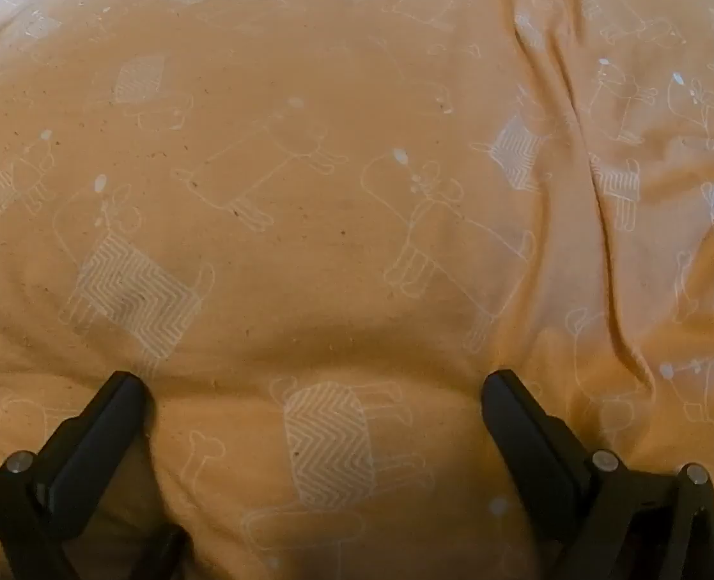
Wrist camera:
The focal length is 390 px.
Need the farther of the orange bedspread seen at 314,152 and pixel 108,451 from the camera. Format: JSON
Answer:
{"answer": "orange bedspread seen at 314,152"}
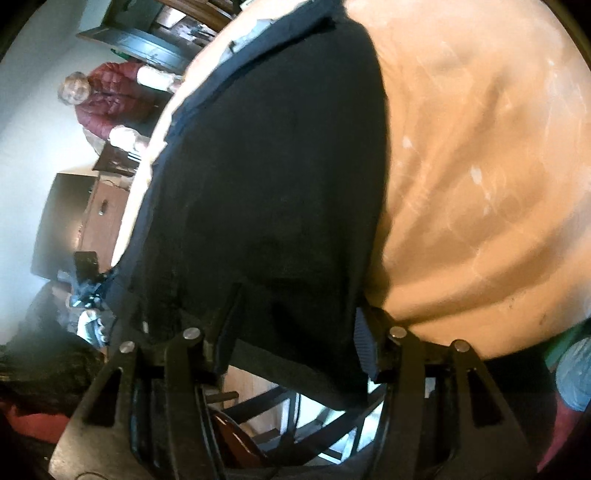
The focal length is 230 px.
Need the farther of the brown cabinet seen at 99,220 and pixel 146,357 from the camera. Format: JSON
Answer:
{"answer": "brown cabinet seen at 99,220"}
